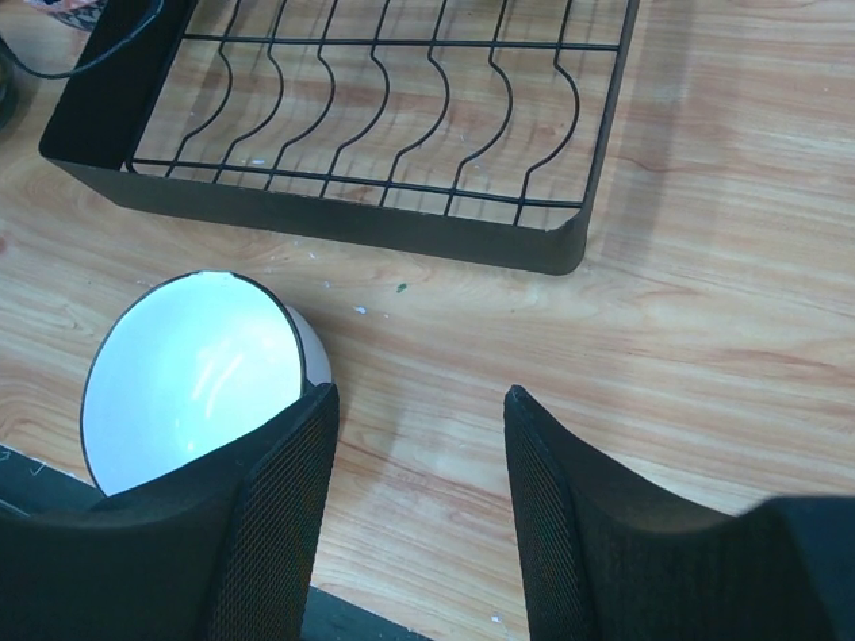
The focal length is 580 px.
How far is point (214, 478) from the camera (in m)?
0.085
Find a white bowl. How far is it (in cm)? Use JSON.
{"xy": [210, 359], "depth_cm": 29.8}
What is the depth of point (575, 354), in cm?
28.1
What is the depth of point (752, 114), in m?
0.294
